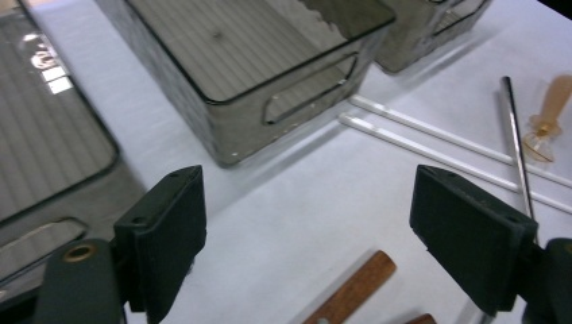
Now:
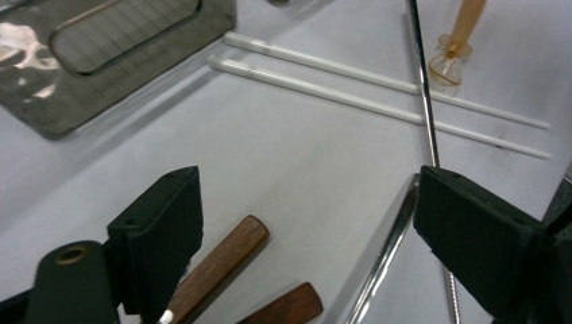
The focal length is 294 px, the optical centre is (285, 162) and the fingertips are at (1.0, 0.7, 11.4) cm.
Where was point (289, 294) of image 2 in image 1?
[416, 322]
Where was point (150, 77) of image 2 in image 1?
[295, 125]
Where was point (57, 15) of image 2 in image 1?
[279, 88]
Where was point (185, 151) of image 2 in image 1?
[324, 190]
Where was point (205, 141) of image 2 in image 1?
[339, 183]
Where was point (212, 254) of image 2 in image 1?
[354, 277]
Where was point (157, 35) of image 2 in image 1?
[316, 97]
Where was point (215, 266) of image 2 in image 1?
[357, 288]
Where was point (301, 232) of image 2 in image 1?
[419, 270]
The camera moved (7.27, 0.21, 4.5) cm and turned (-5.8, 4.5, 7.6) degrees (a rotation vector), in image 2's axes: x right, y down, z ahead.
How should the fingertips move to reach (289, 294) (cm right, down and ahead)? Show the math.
Match in image 1: (416, 322)
Lens distortion: small
Without the rotation = (416, 322) rotated by (5.8, -4.5, -7.6) degrees = (401, 266)
Disparity in x = 401 - 289 = 112 px
Pixels from centre = 401 - 285 = 116 px
Depth = (focal length * move right - pixels from centre * move ahead) / disparity = (294 * 7.27 - 116 * 4.5) / 112 = (2137.38 - 522) / 112 = 1615.38 / 112 = 14.4 cm
Right of the camera = (x - centre x) * depth / focal length = (289 - 285) * 14.4 / 294 = 0.2 cm
Down from the camera = (y - centre y) * depth / focal length = (294 - 162) * 14.4 / 294 = 6.5 cm
From the fingertips = (right, down, depth) - fingertips = (0.2, 6.5, 14.4) - (1.0, 0.7, 11.4) = (-0.8, 5.8, 3.0) cm
Is that point where the fingertips would close? no
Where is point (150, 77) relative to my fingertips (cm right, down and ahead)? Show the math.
Match in image 1: (295, 125)
Lens distortion: small
Without the rotation = (295, 125) rotated by (5.8, -4.5, -7.6) degrees = (265, 95)
Disparity in x = 265 - 150 = 115 px
Pixels from centre = 265 - 285 = -20 px
Depth = (focal length * move right - pixels from centre * move ahead) / disparity = (294 * 7.27 - (-20) * 4.5) / 115 = (2137.38 - (-90)) / 115 = 2227.38 / 115 = 19.4 cm
Right of the camera = (x - centre x) * depth / focal length = (150 - 285) * 19.4 / 294 = -8.9 cm
Down from the camera = (y - centre y) * depth / focal length = (77 - 162) * 19.4 / 294 = -5.6 cm
From the fingertips = (right, down, depth) - fingertips = (-8.9, -5.6, 19.4) - (1.0, 0.7, 11.4) = (-9.9, -6.3, 8.0) cm
Is that point where the fingertips would close? no
